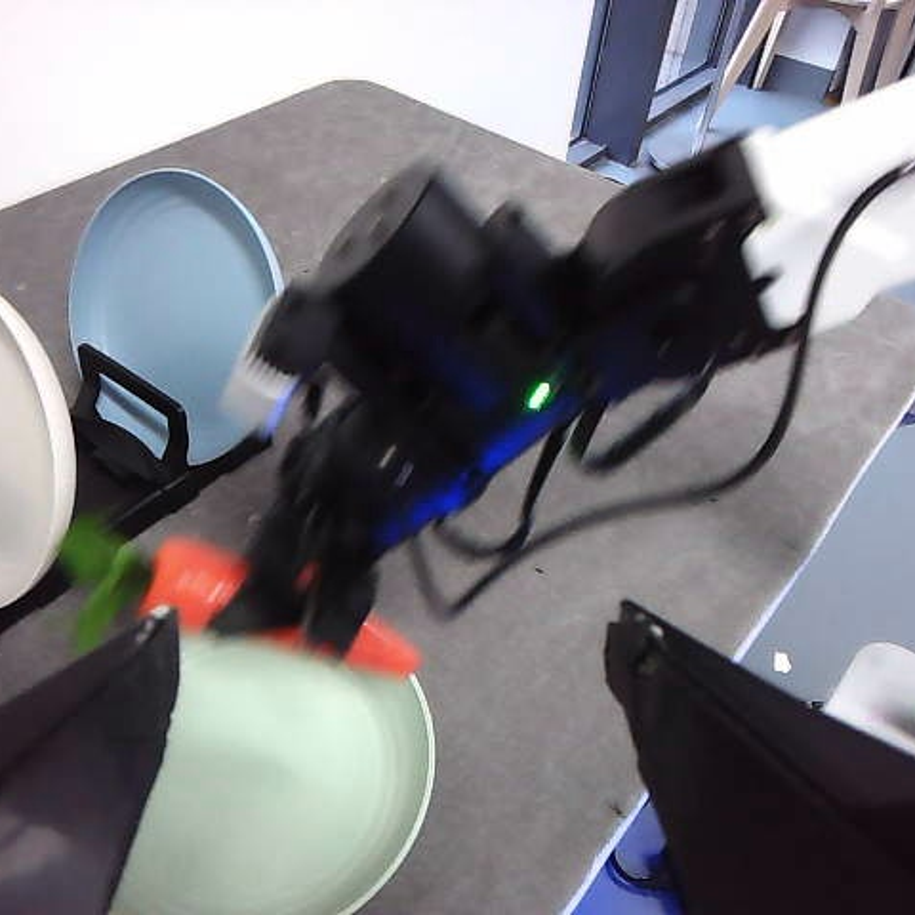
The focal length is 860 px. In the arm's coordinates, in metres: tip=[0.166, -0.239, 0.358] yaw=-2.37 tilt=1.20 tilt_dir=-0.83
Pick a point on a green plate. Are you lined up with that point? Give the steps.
Green plate: pixel (288, 801)
Going straight down, the gripper lands: below the image
Error right in the image ≈ -0.039 m
Error up in the image ≈ 0.142 m
Image right, in the arm's axes = (cos(yaw), sin(yaw)) = (cos(-2.37), sin(-2.37)) = (-0.717, -0.697)
Image up, in the arm's axes = (-sin(yaw), cos(yaw)) = (0.697, -0.717)
Move = error right * image right + error up * image up = -0.039 * (-0.717, -0.697) + 0.142 * (0.697, -0.717) = (0.127, -0.075) m
New position = tip + move = (0.166, -0.239) + (0.127, -0.075) = (0.293, -0.314) m
Distance to move = sqrt(0.127^2 + (-0.075)^2) = 0.147 m
Lined up (within 0.02 m)? 0.147 >= 0.02, so no
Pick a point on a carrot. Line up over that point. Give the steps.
Carrot: pixel (195, 580)
Going straight down, the gripper lands: below the image
Error right in the image ≈ -0.076 m
Error up in the image ≈ 0.160 m
Image right, in the arm's axes = (cos(yaw), sin(yaw)) = (cos(-2.37), sin(-2.37)) = (-0.717, -0.697)
Image up, in the arm's axes = (-sin(yaw), cos(yaw)) = (0.697, -0.717)
Move = error right * image right + error up * image up = -0.076 * (-0.717, -0.697) + 0.160 * (0.697, -0.717) = (0.166, -0.062) m
New position = tip + move = (0.166, -0.239) + (0.166, -0.062) = (0.332, -0.301) m
Distance to move = sqrt(0.166^2 + (-0.062)^2) = 0.177 m
Already lined up (within 0.02 m)? 0.177 >= 0.02, so no
